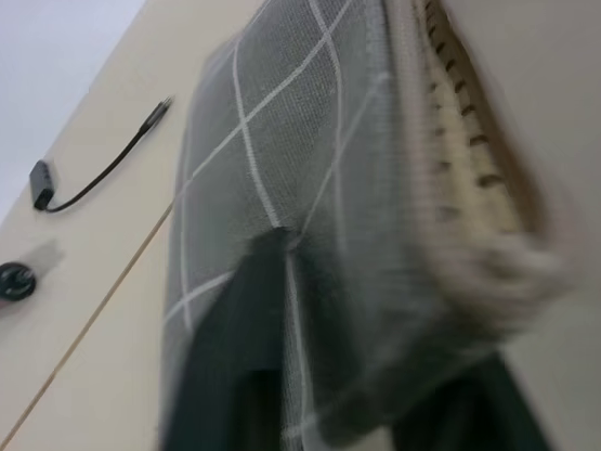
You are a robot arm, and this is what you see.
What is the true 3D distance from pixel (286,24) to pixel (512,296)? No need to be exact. About 10 cm, straight-line.
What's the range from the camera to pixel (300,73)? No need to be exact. It's about 12 cm away.
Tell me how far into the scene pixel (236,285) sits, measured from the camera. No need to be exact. About 7 cm.
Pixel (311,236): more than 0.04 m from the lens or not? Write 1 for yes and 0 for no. 1
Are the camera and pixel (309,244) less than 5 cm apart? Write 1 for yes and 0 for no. 0
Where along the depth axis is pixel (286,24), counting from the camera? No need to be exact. The camera is 12 cm from pixel (286,24).
